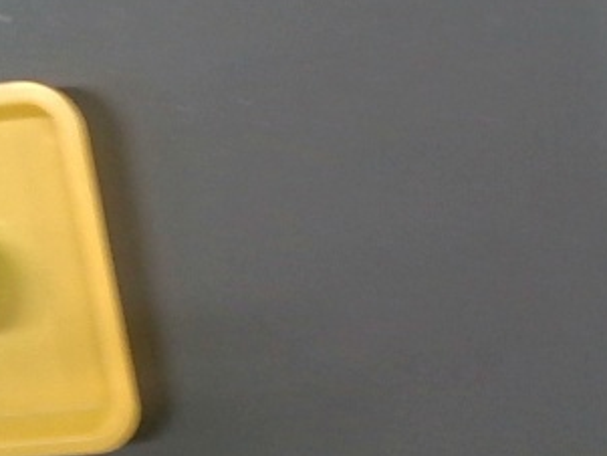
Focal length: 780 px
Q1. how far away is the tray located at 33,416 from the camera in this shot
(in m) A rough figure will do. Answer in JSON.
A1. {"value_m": 0.61}

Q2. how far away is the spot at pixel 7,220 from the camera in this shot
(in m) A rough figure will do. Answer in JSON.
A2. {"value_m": 0.58}

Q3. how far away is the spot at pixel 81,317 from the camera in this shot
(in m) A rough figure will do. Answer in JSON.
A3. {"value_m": 0.59}

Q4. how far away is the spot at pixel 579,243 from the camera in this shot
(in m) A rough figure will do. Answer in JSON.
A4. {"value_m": 0.53}

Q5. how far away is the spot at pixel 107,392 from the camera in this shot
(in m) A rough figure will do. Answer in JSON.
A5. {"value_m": 0.59}

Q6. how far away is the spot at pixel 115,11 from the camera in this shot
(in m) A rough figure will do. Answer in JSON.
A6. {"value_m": 0.54}

